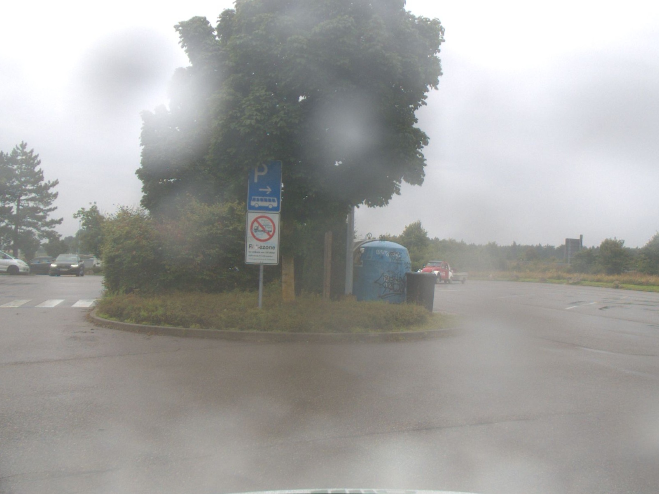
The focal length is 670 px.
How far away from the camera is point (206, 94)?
41.7 feet

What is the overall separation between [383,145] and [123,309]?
221 inches

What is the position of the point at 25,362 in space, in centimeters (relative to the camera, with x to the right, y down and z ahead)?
(-379, 138, 828)

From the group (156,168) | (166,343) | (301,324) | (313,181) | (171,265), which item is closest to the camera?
(166,343)

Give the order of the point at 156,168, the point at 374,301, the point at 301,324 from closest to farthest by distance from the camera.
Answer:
the point at 301,324 → the point at 374,301 → the point at 156,168

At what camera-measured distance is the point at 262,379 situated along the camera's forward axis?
7.55 m

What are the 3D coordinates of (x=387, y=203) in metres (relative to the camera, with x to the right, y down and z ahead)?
(1.15, -0.83, 13.21)

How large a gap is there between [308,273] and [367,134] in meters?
5.76

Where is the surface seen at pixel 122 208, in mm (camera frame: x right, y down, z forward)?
(-6544, -1148, 21028)

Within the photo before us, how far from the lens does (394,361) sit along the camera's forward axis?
8.92 metres

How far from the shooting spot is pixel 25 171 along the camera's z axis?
218ft

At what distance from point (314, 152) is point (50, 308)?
811cm

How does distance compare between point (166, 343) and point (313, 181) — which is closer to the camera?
point (166, 343)

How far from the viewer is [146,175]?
2235 centimetres

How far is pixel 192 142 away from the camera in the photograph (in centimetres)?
2147

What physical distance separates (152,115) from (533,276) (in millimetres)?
55259

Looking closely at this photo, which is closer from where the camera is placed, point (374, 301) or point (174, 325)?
point (174, 325)

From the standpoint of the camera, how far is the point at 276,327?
11.4 meters

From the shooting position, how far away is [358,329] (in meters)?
11.3

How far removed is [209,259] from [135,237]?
186 centimetres

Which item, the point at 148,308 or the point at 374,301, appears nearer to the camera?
the point at 148,308

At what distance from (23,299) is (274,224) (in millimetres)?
9831

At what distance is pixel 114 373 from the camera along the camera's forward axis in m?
7.81
